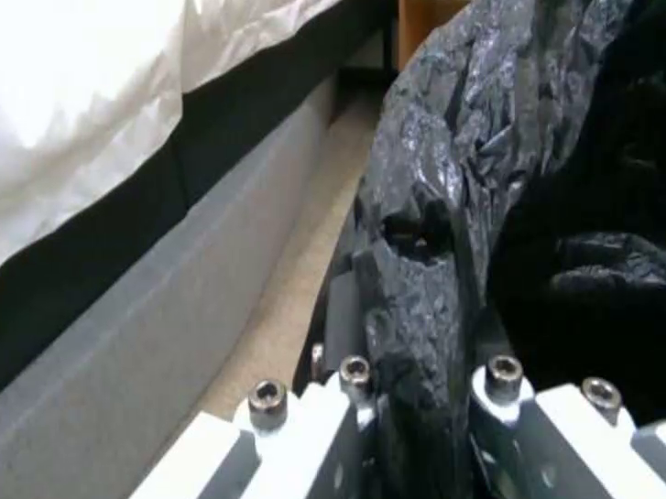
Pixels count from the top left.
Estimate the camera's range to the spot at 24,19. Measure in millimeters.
335mm
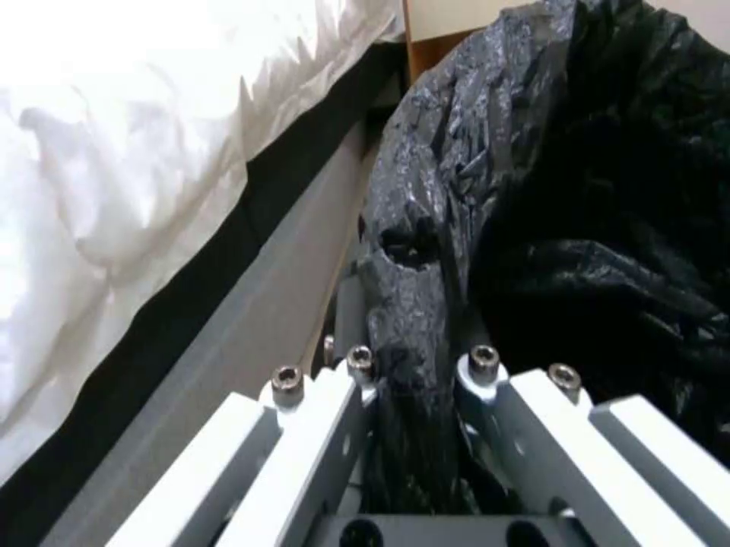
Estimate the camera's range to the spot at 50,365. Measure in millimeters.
327mm
